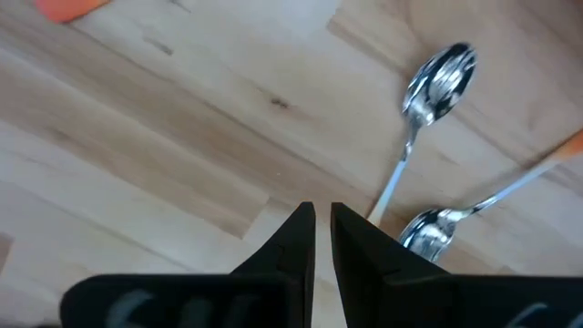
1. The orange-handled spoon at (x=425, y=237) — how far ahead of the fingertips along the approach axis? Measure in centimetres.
7.8 centimetres
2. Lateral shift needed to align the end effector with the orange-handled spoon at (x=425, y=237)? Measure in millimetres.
right 80 millimetres
